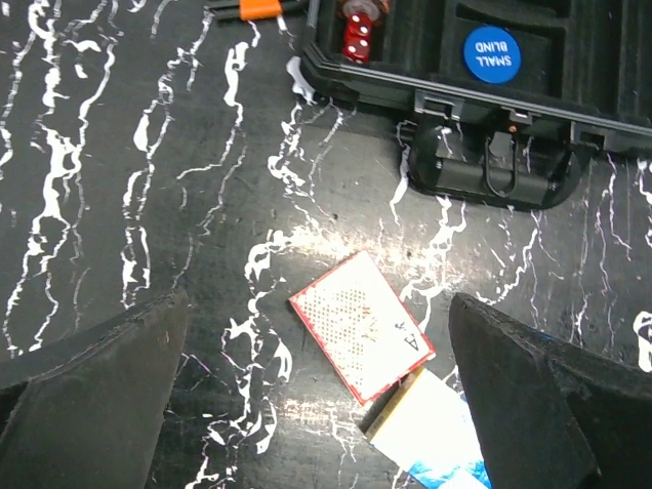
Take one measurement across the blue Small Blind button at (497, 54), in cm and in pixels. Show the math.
True size: about 4.8 cm
Edges: (463, 54), (520, 54)
Size in the image = 520 - 463 = 57 px
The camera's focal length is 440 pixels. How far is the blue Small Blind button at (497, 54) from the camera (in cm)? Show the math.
Depth = focal length * true size / size in the image = 440 * 4.8 / 57 = 37.1 cm
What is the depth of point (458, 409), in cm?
31.4
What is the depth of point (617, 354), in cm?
35.9
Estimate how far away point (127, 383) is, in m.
0.104
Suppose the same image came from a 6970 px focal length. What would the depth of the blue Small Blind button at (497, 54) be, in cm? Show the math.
Depth = focal length * true size / size in the image = 6970 * 4.8 / 57 = 586.9 cm
